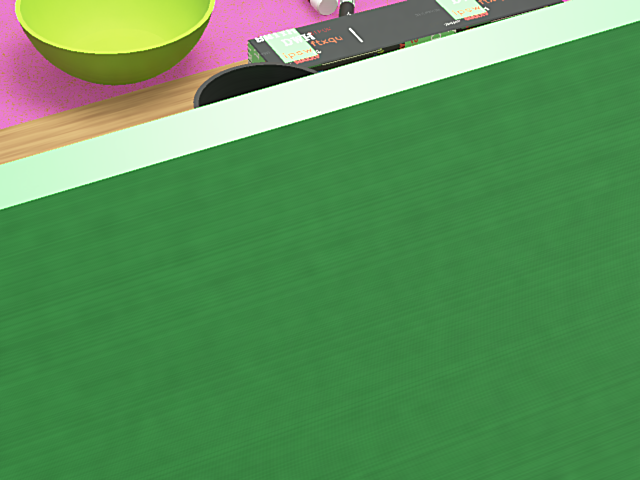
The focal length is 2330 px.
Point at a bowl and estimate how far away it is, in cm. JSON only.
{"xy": [114, 34], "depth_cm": 156.6}
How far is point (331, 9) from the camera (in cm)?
159.0
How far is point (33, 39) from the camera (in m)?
1.490
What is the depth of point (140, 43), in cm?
155.7
